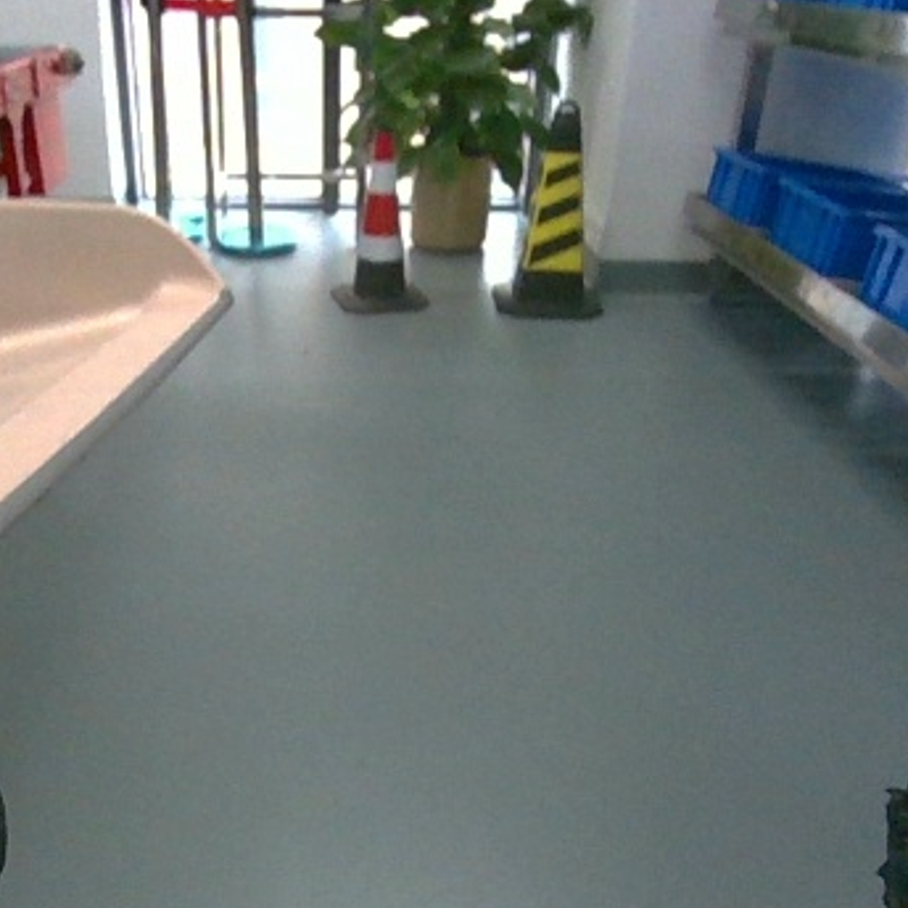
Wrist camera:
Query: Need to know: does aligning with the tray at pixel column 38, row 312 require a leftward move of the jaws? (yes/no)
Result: Yes.
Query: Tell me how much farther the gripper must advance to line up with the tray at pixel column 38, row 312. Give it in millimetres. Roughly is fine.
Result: 241 millimetres.
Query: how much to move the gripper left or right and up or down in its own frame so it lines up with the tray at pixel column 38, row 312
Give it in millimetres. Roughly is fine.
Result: Left by 96 millimetres and down by 31 millimetres.
